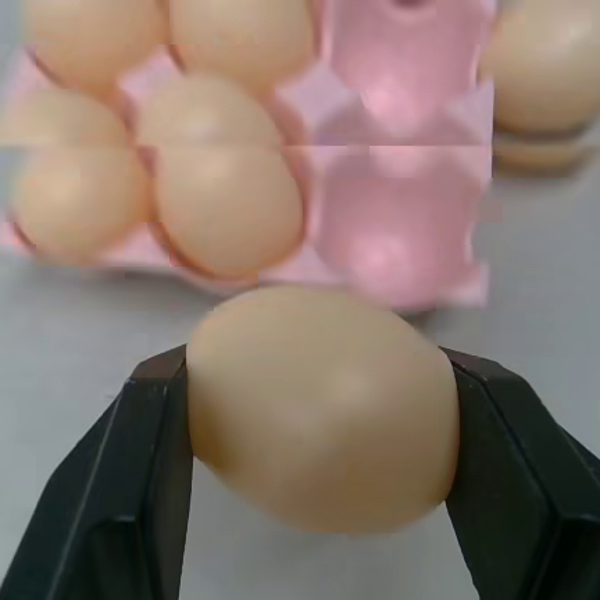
Input: I want to know how far the corner egg at column 228, row 200 is from the camera. Answer in centimeters. Format: JSON
Output: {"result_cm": 13.6}
Input: How much is the width of the corner egg at column 228, row 200? Answer in centimeters. Format: JSON
Output: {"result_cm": 3.8}
